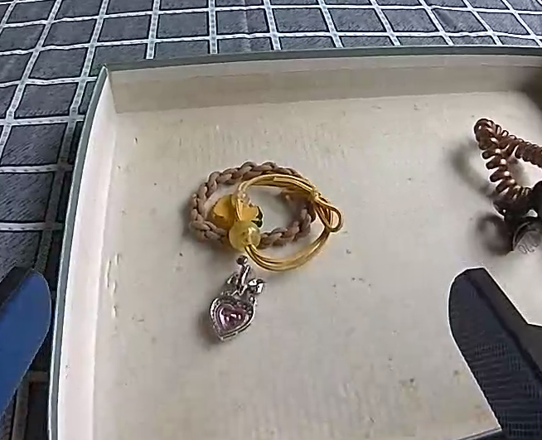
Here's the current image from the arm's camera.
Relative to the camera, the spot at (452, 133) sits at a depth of 27.9cm.
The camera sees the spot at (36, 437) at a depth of 17.5cm.
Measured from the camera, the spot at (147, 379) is 19.4cm away.
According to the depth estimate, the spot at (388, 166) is 26.3cm from the camera.
